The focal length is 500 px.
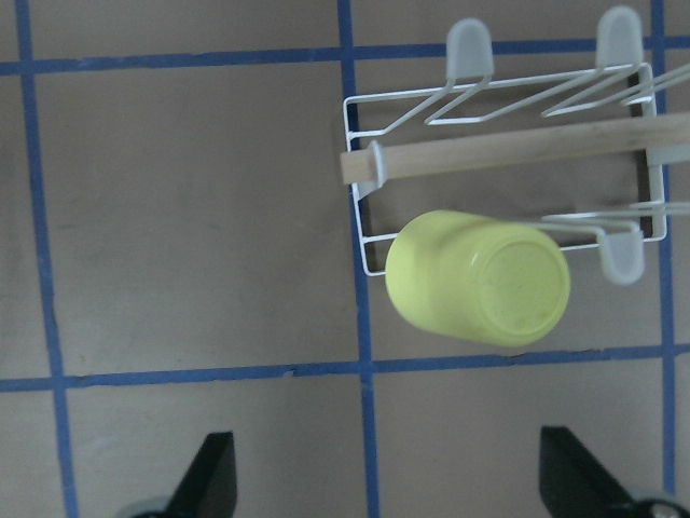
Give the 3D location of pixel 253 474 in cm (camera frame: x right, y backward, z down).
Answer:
(-7.4, -39.5, 16.9)

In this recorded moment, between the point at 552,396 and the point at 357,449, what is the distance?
0.16m

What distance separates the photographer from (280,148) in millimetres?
378

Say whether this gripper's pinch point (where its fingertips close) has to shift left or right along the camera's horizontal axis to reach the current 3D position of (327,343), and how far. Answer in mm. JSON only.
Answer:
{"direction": "left", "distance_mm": 27}

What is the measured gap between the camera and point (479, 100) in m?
0.38

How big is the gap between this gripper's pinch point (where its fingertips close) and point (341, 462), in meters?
0.26

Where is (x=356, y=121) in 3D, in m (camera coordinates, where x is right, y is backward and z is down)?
(0.007, -0.374, -0.103)

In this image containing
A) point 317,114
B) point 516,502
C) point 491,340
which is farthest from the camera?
point 516,502

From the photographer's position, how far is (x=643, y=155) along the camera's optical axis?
38.2 cm

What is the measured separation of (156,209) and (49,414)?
181 millimetres

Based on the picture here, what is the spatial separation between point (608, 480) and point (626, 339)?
0.32 m

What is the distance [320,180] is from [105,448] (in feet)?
0.88

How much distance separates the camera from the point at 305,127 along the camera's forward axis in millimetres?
377

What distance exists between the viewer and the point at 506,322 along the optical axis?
8.54 inches

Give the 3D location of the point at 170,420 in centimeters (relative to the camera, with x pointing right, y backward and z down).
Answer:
(-13.7, -39.0, 12.6)

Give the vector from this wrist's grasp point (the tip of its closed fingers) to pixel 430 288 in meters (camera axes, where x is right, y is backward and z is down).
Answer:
(0.030, -0.089, -0.043)

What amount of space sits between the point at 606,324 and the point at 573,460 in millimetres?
304

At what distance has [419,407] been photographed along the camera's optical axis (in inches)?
15.50

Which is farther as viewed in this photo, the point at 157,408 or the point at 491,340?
the point at 157,408

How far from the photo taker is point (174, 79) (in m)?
0.37

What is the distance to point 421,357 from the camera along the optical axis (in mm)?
391

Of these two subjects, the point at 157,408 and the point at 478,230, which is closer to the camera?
the point at 478,230

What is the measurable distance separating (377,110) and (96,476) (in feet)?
1.17

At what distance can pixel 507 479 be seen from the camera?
399 mm

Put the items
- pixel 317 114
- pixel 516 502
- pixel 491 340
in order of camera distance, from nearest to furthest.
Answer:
pixel 491 340
pixel 317 114
pixel 516 502

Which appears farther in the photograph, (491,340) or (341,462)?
(341,462)

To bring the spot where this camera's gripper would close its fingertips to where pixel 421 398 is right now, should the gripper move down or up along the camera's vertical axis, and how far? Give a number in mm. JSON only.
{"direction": "down", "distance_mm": 52}
